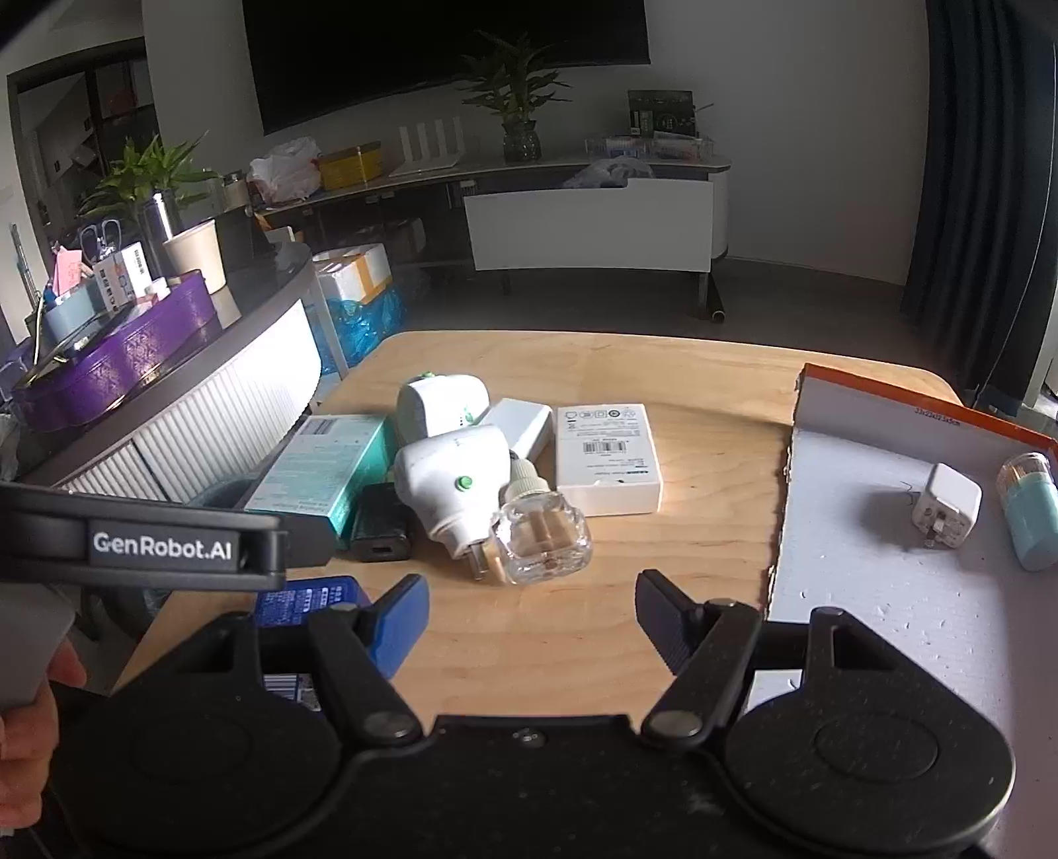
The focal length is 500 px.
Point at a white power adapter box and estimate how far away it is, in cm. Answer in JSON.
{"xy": [608, 472], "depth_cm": 26.9}
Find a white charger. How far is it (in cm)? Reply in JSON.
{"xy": [949, 502], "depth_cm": 21.0}
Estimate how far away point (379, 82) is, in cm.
117.1
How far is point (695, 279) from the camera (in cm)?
141.6
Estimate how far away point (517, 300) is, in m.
1.44
